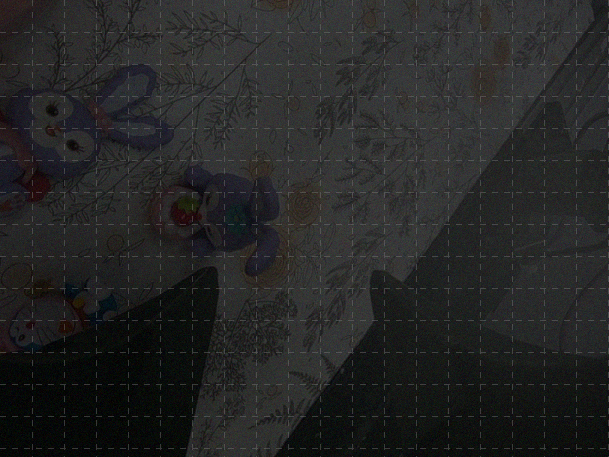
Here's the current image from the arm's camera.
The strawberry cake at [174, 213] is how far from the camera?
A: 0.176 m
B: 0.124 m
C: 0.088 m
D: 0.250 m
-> A
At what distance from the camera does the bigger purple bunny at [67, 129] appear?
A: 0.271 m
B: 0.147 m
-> B
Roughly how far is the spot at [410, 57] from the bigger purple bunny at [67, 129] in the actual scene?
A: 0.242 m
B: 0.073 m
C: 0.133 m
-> A
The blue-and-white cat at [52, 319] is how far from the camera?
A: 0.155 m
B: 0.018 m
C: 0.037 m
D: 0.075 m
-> A
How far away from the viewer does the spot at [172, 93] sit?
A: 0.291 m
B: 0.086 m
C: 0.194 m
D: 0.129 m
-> C
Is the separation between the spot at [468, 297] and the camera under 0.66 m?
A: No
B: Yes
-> B
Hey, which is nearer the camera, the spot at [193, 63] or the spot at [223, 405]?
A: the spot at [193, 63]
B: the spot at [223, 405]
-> A
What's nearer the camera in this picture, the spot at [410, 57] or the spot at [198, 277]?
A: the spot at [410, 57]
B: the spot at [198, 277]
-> B
